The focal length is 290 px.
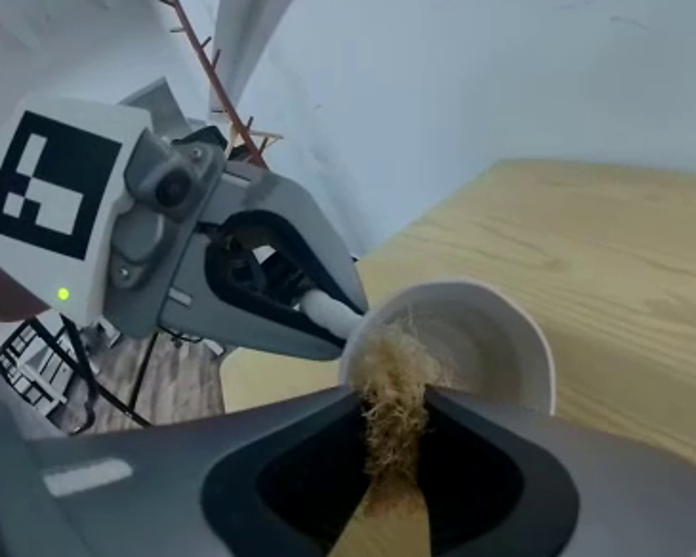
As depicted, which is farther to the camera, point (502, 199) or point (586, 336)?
point (502, 199)

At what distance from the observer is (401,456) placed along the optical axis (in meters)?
0.099

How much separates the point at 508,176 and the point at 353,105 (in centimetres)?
54.7

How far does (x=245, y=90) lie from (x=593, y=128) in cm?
178.0

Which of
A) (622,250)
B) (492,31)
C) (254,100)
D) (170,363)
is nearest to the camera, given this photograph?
(622,250)

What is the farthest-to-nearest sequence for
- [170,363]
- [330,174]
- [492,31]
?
[170,363]
[330,174]
[492,31]

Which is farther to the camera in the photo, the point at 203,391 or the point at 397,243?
the point at 203,391

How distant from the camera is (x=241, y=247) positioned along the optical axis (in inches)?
6.43

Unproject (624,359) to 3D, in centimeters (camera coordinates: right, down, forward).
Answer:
(19.9, 6.7, 15.2)

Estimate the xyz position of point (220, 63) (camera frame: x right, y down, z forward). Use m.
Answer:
(-0.706, -1.075, 1.229)

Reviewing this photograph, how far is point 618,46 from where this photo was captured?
0.612ft

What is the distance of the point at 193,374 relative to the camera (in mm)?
1830

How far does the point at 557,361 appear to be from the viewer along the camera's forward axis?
18.5cm

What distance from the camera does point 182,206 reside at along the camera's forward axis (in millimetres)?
128

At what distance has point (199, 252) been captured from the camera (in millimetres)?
135

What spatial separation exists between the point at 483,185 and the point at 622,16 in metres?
0.322

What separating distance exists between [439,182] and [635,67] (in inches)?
20.10

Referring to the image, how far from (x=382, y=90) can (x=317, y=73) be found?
1.034 ft

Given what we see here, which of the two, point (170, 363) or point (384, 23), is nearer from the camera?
point (384, 23)

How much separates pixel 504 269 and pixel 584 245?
0.093 m

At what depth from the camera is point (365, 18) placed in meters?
0.487

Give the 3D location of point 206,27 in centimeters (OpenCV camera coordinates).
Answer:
(-62.7, -99.1, 89.5)

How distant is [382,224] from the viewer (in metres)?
1.151
